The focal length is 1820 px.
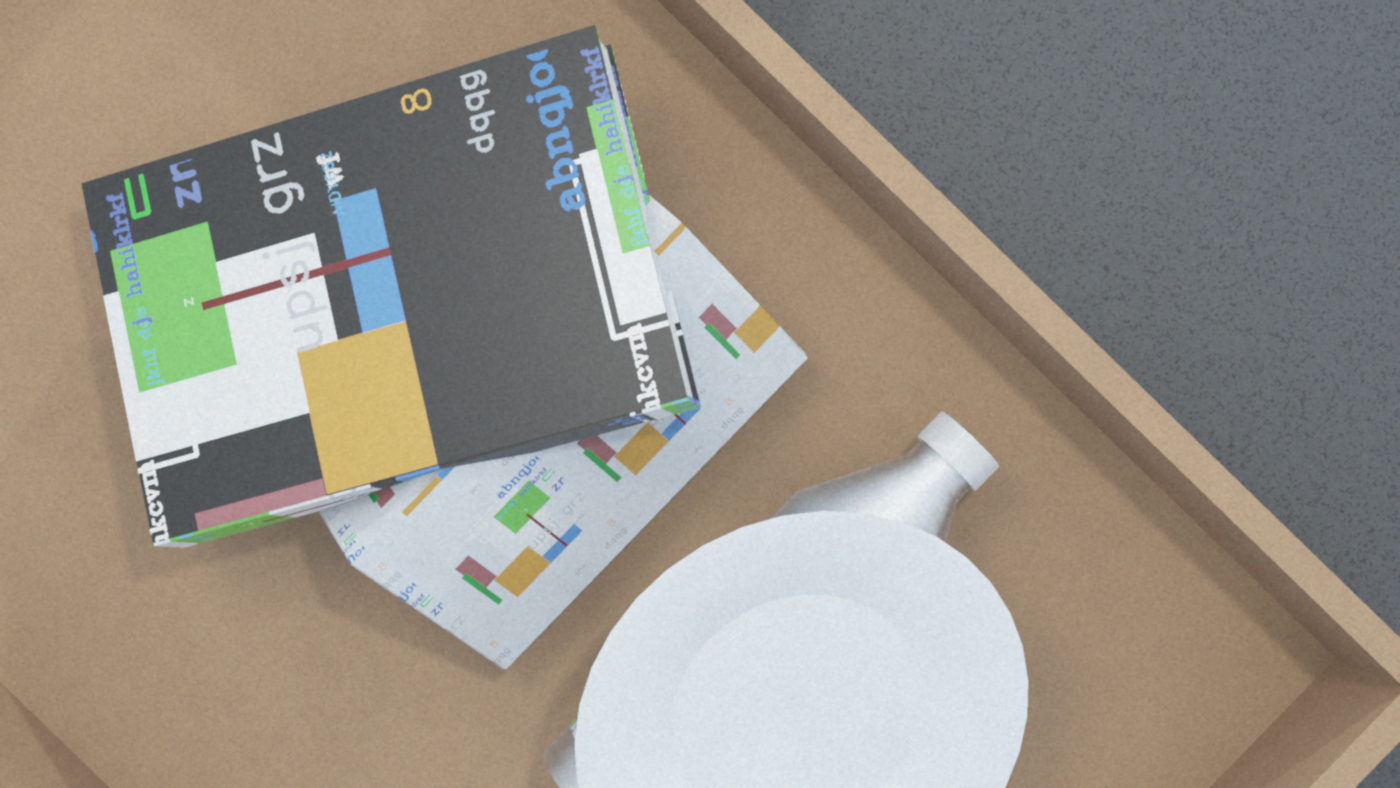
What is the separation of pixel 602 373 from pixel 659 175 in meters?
0.126

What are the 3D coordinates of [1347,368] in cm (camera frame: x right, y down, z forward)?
(25.8, -1.0, 72.5)

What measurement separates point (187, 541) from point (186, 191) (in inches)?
5.01

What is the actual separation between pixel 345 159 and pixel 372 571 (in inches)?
5.81

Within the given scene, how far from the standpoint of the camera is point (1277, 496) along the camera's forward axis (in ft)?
2.381

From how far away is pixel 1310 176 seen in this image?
0.725 metres

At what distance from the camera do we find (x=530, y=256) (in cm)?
63.5

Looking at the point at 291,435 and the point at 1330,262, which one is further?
the point at 1330,262

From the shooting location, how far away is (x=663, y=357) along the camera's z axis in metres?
0.622

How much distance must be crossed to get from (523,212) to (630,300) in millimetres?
50

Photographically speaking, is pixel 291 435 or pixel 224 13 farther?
pixel 224 13

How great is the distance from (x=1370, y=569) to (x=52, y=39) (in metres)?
0.566

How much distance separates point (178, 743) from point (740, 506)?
243 mm

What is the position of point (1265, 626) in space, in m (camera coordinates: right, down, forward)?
(0.225, 0.092, 0.723)

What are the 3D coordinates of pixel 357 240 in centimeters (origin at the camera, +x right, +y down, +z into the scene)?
(-12.2, -5.5, 64.8)

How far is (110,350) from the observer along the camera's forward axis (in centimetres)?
72.3

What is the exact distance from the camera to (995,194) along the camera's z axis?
725 mm

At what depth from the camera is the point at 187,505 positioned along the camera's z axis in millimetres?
649

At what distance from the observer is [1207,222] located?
725mm

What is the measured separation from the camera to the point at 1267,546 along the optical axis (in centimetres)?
65.1

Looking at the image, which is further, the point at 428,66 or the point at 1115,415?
the point at 428,66
